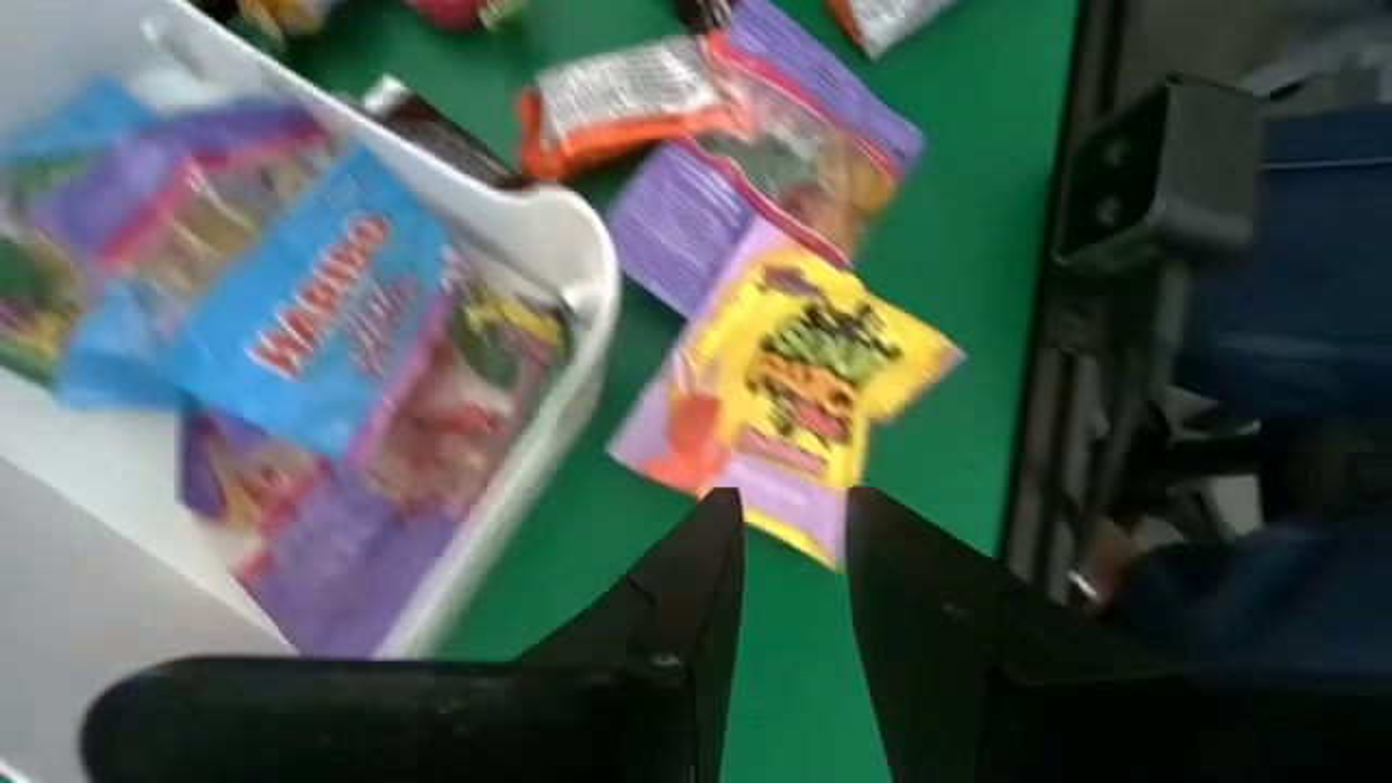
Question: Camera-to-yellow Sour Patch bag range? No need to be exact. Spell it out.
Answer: seven inches

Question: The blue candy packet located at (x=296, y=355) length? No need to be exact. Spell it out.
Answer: three inches

